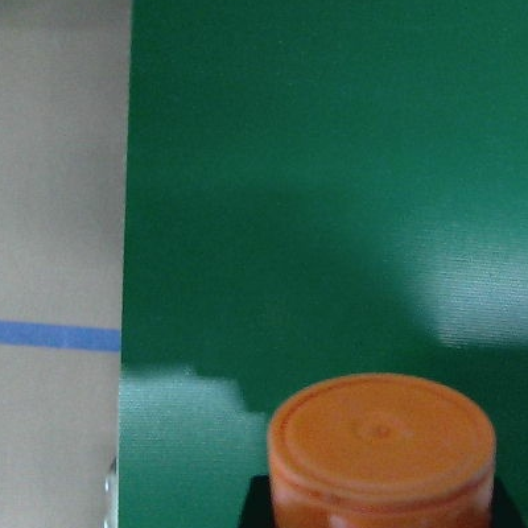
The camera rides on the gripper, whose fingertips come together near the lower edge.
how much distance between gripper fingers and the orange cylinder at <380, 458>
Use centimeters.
I'd put it at 4.7 centimeters.
